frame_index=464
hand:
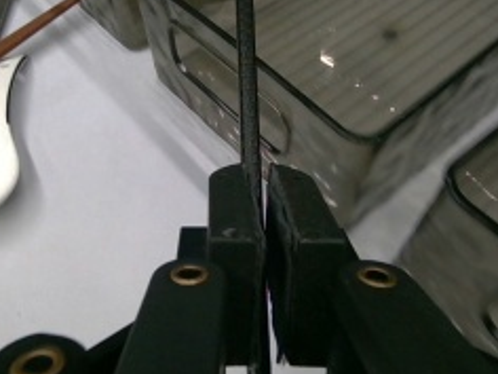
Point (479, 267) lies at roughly 15.0 cm from the camera.
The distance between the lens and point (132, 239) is 22.0 cm.
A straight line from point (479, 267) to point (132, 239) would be 14.6 cm long.
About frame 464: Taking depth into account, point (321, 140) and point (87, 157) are 13.8 cm apart.
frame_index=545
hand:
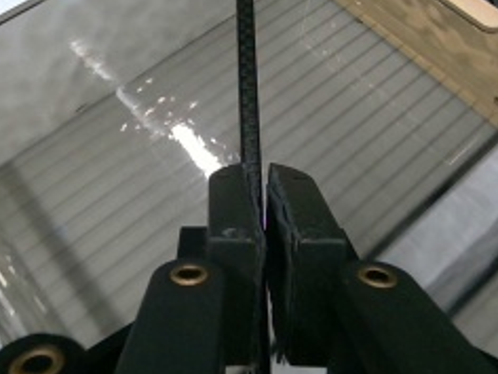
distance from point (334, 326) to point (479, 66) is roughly 21.8 cm
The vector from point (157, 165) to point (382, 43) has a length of 14.6 cm.
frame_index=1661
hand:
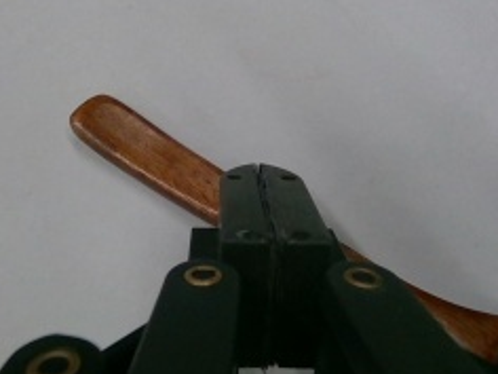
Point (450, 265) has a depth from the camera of 11.7 cm.
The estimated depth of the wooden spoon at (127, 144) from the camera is 12.4 cm.
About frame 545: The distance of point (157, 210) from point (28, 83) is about 8.2 cm.
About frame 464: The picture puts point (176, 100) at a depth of 26.6 cm.
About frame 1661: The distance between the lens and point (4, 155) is 13.3 cm.
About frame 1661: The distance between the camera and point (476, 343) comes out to 8.7 cm.
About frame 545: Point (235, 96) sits 24.3 cm from the camera.
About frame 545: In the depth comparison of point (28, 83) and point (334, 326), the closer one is point (334, 326).
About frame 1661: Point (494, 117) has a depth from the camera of 13.5 cm.
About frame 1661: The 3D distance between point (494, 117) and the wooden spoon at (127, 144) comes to 10.4 cm.
